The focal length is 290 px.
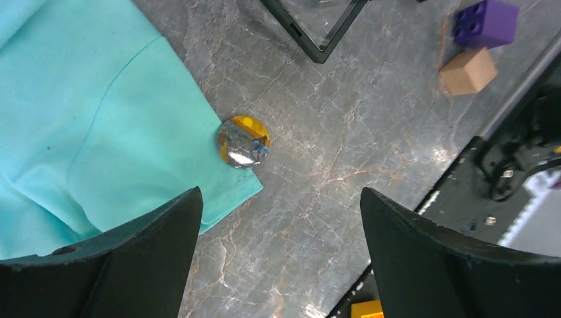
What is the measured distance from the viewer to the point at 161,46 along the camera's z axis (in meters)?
0.201

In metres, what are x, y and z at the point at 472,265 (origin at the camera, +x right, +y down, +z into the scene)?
(0.041, 0.023, 0.062)

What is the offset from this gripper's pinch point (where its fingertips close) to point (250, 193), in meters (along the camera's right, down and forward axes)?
(-0.027, 0.009, 0.087)

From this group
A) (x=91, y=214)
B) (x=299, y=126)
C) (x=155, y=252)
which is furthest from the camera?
(x=299, y=126)

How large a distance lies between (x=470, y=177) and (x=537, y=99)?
4.35 inches

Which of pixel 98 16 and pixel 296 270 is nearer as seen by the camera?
pixel 98 16

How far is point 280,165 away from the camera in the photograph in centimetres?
24.8

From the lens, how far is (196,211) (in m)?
0.138

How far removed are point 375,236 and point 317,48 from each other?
0.149 m

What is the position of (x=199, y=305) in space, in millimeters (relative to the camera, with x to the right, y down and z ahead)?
(-73, 124, 242)

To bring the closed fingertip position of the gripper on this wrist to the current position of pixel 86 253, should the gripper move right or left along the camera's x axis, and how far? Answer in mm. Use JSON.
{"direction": "left", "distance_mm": 46}

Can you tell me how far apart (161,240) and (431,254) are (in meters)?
0.086

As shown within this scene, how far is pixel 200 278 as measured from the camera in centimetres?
24.0

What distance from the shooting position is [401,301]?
0.098 m

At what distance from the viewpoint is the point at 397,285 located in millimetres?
101

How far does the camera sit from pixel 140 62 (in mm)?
198

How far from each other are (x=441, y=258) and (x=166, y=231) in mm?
88

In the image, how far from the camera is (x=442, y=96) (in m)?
0.286

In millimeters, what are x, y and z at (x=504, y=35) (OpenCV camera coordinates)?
(201, -114, 259)

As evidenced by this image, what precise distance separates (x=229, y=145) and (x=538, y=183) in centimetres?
36.4

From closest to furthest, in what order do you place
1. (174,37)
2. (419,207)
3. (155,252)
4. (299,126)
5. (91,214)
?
(155,252), (91,214), (174,37), (299,126), (419,207)

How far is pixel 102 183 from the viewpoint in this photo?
0.630 ft

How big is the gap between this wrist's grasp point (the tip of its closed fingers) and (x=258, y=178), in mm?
96

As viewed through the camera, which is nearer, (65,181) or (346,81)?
(65,181)

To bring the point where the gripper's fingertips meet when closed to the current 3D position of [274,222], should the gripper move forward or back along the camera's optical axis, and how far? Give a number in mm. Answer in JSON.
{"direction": "forward", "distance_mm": 103}

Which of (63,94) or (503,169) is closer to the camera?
(63,94)

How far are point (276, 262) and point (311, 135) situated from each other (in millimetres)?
118
